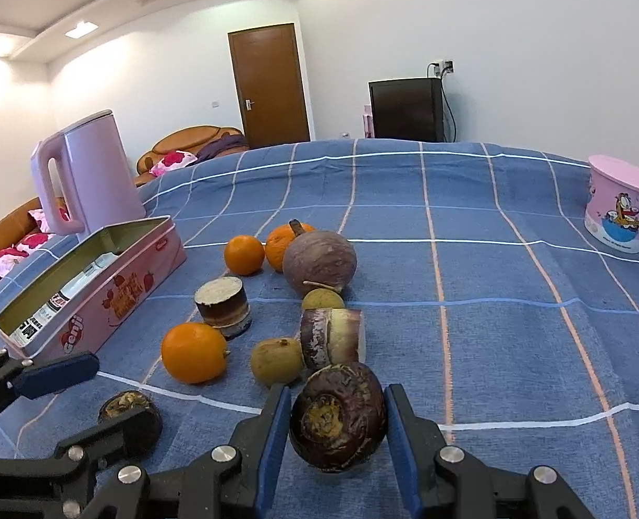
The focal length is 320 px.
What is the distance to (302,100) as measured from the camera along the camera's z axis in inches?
161.61

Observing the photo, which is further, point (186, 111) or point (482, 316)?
point (186, 111)

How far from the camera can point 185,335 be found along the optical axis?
0.16 metres

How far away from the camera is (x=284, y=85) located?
12.954 feet

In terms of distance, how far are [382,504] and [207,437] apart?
0.296 ft

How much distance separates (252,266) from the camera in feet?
0.86

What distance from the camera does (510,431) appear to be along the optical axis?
11.1 cm

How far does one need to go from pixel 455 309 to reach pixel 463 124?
1579 mm

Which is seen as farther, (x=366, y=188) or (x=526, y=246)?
(x=366, y=188)

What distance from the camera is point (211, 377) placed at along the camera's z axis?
163mm

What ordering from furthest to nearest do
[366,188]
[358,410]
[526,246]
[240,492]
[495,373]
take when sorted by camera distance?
1. [366,188]
2. [526,246]
3. [495,373]
4. [358,410]
5. [240,492]

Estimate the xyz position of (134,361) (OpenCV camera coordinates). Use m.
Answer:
(-0.131, 0.066, 0.189)

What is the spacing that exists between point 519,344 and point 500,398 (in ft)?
0.14

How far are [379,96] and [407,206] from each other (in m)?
1.88

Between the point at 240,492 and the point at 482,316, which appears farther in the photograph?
the point at 482,316

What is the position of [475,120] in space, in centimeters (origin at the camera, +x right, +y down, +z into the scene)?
(74.2, -71.4, 133.5)

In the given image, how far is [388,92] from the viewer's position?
177.2cm

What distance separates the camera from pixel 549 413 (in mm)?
113

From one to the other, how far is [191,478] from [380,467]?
85 millimetres

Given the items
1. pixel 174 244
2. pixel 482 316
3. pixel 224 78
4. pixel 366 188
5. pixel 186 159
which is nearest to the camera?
pixel 482 316

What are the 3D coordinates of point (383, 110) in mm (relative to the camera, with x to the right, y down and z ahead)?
(399, -982, 1895)

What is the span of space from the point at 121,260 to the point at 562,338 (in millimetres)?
336

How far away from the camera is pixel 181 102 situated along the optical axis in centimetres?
360.7
